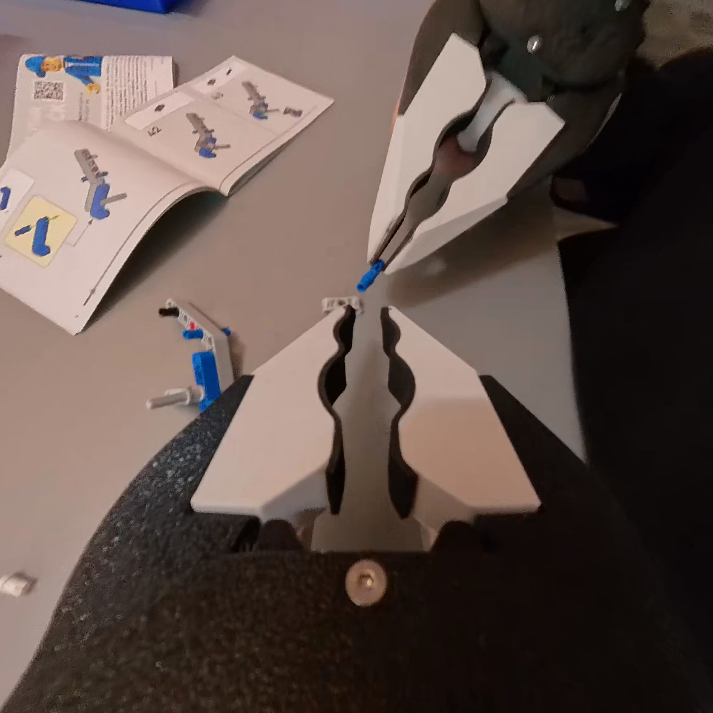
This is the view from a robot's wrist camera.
Need depth of the point at 167,278 from the camera.
A) 5cm
B) 2cm
C) 10cm
D) 21cm

D

What distance separates the point at 46,137 from the camera?
A) 14cm
B) 21cm
C) 9cm

B

In the actual world, the point at 167,278 is how far from the point at 484,164?
A) 74cm
B) 37cm
C) 18cm

C

What's the depth to the point at 318,341?
A) 5cm
B) 11cm

B

How far is the point at 270,274 from where the picture was taken?
A) 91cm
B) 21cm
C) 44cm
D) 190cm

B

Please determine whether the point at 402,307 is closer to the camera than the point at 484,164.
A) No
B) Yes

A

Can you tell how far the point at 534,118 is from the camera?
A) 5cm
B) 25cm
C) 15cm
D) 9cm

C

